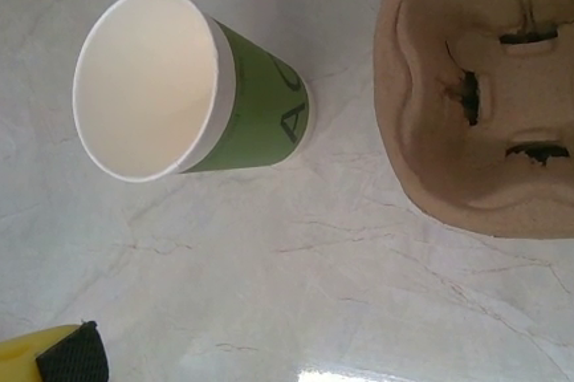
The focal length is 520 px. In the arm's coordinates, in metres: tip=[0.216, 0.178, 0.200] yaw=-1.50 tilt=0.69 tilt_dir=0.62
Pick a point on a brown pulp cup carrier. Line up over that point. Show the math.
Brown pulp cup carrier: at (553, 101)
Spot straight below the gripper: (507, 260)
Gap right in the picture ≈ 0.030 m
Gap up in the picture ≈ 0.067 m
Picture right, in the arm's axes = (cos(yaw), sin(yaw)) = (cos(-1.50), sin(-1.50)) = (0.071, -0.997)
Picture up, in the arm's axes = (-sin(yaw), cos(yaw)) = (0.997, 0.071)
Move = gap right × picture right + gap up × picture up = 0.030 × (0.071, -0.997) + 0.067 × (0.997, 0.071) = (0.069, -0.025) m
New position = tip + move = (0.216, 0.178) + (0.069, -0.025) = (0.285, 0.153) m
Distance to move = √(0.069² + (-0.025)²) = 0.073 m
Lined up before the move (within 0.02 m)? 0.073 ≥ 0.02, so no
